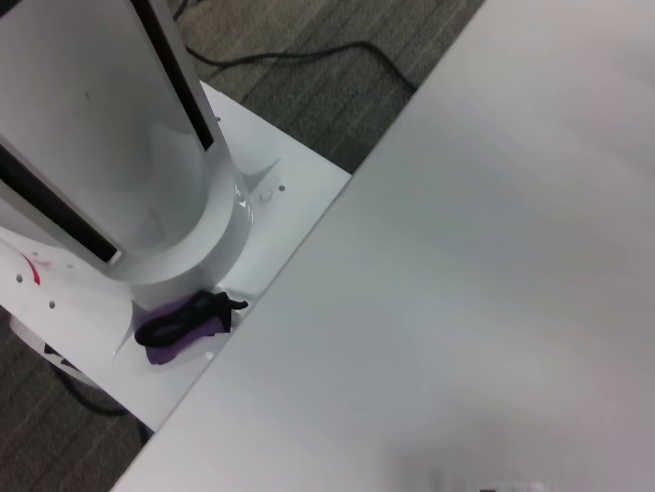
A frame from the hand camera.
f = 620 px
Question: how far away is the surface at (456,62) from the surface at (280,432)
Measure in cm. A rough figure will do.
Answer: Roughly 17 centimetres

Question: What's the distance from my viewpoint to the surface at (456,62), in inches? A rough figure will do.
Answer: Roughly 11 inches

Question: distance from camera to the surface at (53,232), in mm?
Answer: Roughly 532 millimetres

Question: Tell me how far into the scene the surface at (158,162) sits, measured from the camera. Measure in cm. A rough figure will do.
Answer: Roughly 56 centimetres

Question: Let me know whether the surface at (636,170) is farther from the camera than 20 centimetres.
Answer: Yep

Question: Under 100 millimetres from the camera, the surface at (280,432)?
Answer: Nope

